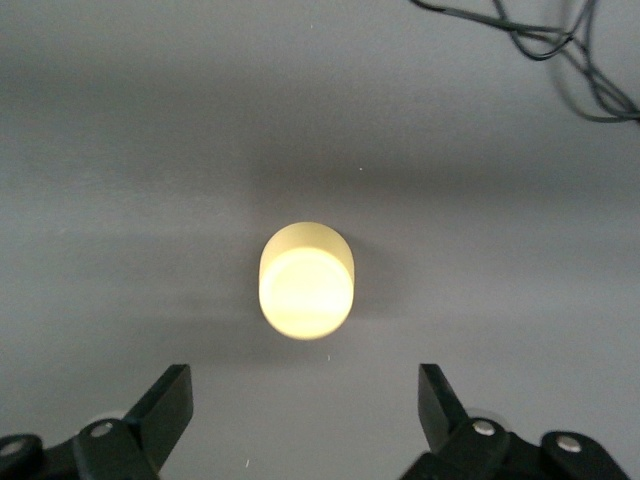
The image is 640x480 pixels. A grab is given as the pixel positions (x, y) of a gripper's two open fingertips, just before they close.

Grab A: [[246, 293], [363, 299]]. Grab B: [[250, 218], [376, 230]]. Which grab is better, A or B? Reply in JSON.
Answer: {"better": "A", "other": "slips"}

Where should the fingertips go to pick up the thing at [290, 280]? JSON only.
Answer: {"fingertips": [[246, 277], [364, 279]]}

